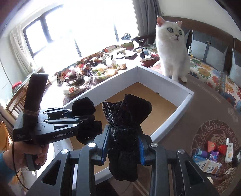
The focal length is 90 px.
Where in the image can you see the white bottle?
(229, 150)

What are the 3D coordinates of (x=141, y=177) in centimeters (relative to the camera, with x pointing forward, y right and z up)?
(20.8, 5.9, -21.9)

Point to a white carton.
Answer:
(211, 166)

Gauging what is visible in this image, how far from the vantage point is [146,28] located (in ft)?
4.057

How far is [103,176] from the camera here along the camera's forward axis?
151 mm

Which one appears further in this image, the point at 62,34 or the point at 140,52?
the point at 62,34

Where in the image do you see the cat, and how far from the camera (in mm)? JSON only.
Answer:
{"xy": [172, 50], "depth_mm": 291}

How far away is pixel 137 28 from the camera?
1288 millimetres

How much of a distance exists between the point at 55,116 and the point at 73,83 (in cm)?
57.3

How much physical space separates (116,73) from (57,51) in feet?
8.844

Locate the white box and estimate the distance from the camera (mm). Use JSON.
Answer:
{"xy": [173, 89], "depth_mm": 328}

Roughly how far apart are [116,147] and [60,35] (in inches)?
126.28

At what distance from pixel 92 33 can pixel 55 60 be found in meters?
1.438

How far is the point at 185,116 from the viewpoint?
0.310m

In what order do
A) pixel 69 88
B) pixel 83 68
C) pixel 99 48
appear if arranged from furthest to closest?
1. pixel 99 48
2. pixel 83 68
3. pixel 69 88

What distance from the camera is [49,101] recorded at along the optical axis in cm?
157.2

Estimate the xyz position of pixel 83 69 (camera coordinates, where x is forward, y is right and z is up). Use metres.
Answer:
(0.871, -0.410, 0.360)

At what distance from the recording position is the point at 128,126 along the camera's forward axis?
4.16 inches

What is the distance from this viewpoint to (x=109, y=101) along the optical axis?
1.439 ft

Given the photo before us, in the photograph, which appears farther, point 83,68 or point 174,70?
point 83,68

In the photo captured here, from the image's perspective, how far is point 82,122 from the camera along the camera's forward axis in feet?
0.537
